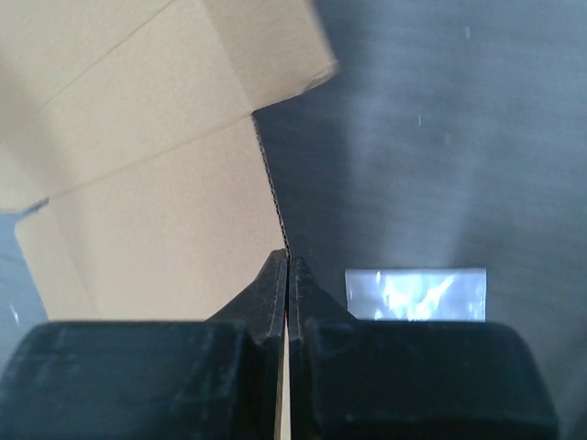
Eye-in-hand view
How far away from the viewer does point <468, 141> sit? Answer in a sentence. The camera is separated from point <468, 141> by 22.9 cm.
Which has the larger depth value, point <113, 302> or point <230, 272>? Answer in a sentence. Looking at point <113, 302> and point <230, 272>, the one further back is point <113, 302>.
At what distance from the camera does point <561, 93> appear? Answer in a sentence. From the viewpoint of this photo, point <561, 93> is 21.0 cm away.
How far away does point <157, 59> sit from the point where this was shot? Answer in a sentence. The distance from the camera to point <157, 59> comes out to 23.8 cm.
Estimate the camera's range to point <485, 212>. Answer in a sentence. Relative to the camera, point <485, 212> sits at a depth of 23.3 cm.
